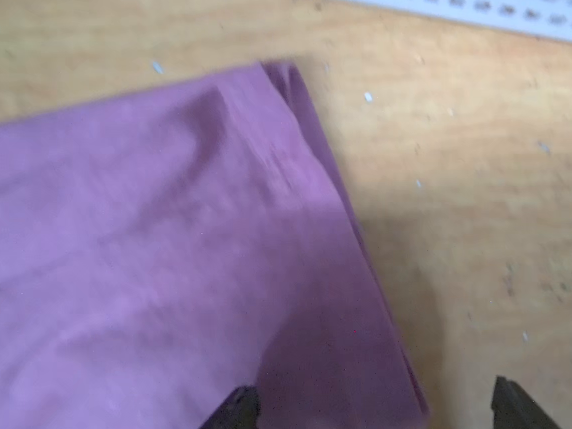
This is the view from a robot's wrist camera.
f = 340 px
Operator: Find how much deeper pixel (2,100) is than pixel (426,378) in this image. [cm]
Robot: 5.1 centimetres
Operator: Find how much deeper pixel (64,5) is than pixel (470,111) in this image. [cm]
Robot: 4.1 centimetres
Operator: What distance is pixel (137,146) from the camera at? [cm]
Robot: 14.0 centimetres
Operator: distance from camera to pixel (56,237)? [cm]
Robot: 13.5 centimetres
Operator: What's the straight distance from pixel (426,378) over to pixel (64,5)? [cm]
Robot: 21.4 centimetres
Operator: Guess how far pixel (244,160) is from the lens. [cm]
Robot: 13.5 centimetres
